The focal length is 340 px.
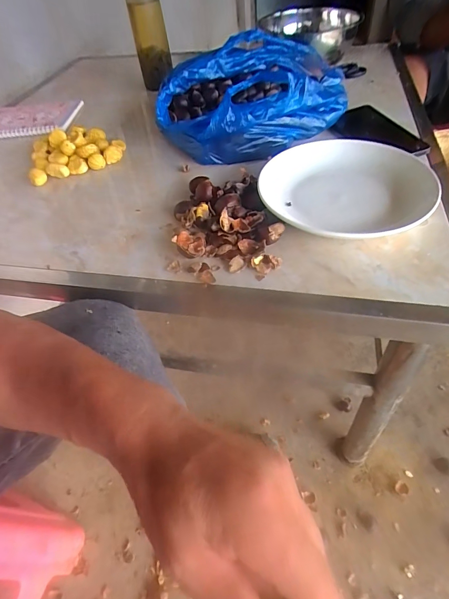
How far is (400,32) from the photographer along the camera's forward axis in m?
0.912

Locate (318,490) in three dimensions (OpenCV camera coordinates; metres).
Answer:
(0.183, 0.371, 0.666)

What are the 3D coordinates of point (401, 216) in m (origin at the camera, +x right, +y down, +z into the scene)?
(0.194, -0.090, 0.374)

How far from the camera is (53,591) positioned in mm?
597

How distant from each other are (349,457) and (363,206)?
1.607 feet

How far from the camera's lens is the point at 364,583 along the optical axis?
57.3 cm

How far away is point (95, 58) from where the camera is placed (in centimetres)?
104.9

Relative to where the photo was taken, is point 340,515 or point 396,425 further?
point 396,425

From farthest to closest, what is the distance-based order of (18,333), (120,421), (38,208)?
1. (38,208)
2. (18,333)
3. (120,421)

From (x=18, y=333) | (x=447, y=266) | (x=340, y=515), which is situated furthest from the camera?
(x=340, y=515)

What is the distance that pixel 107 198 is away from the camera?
49.0 centimetres

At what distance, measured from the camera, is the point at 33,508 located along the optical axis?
1.999 ft

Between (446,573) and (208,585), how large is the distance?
0.659m

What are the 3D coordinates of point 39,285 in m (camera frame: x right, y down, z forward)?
(-0.207, -0.016, 0.383)

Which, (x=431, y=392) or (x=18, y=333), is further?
(x=431, y=392)

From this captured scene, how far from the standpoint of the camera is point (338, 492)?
66.4cm

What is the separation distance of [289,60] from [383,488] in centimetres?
83.4

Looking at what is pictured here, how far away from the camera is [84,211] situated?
1.524ft

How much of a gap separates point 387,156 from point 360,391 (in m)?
0.317

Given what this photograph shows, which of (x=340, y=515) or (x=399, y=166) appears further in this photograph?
(x=340, y=515)

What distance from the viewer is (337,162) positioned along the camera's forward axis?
0.462m

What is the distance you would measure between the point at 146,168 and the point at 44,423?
41.8 cm

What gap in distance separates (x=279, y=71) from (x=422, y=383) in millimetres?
733
